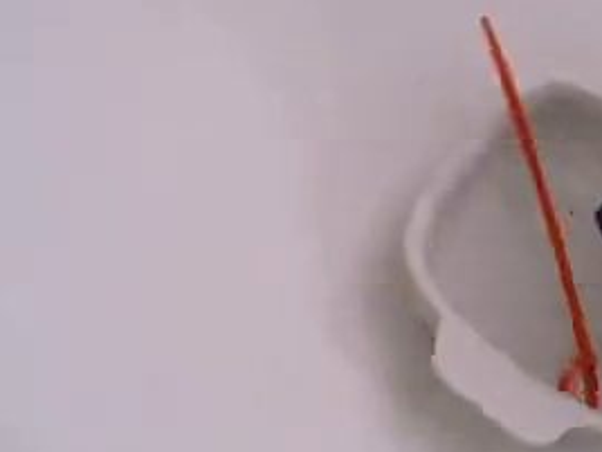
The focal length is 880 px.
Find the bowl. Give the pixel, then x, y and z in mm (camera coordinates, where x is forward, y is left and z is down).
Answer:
(452,327), at (332, -58, 39)

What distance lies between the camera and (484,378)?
0.322 meters

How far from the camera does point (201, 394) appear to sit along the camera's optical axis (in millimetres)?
337

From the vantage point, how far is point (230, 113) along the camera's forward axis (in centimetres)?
43.0

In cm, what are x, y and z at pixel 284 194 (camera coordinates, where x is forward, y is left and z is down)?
(40.8, 0.7, -1.4)

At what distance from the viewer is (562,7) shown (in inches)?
22.72

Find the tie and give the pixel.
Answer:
(544, 201)

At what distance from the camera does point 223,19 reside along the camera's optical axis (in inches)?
18.63

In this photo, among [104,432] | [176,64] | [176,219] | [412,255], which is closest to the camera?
[104,432]

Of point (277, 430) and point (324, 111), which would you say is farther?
point (324, 111)

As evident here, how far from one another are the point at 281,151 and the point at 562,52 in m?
0.225

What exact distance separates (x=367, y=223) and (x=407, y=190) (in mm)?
34

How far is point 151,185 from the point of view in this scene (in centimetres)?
39.1

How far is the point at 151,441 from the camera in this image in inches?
12.62

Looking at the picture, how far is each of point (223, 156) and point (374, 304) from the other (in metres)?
0.098

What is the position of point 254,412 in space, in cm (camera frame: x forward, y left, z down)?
(33.7, 1.6, 7.0)

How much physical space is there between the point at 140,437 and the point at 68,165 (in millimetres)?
126

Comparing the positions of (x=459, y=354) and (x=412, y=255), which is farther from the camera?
(x=412, y=255)

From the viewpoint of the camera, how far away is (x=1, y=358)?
327 millimetres
